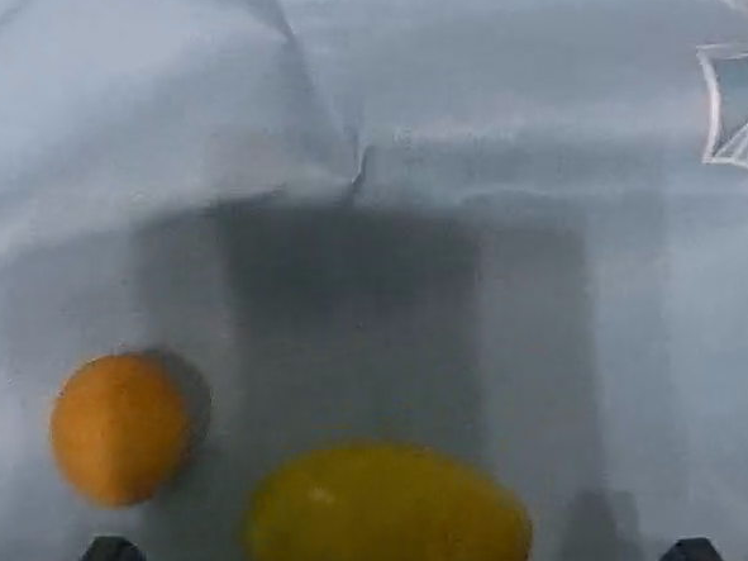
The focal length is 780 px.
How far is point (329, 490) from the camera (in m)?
0.113
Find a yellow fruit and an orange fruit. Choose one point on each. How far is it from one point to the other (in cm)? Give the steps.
Yellow fruit: at (391, 545), depth ~ 11.0 cm
Orange fruit: at (118, 424), depth ~ 12.4 cm
Offset in the image plane ~ 4.9 cm
Depth offset = 12.4 - 11.0 = 1.4 cm
Distance = sqrt(offset in the image plane**2 + depth offset**2) = sqrt(4.9**2 + 1.4**2) = 5.1 cm
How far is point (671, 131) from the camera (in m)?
0.160
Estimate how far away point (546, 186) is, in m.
0.156
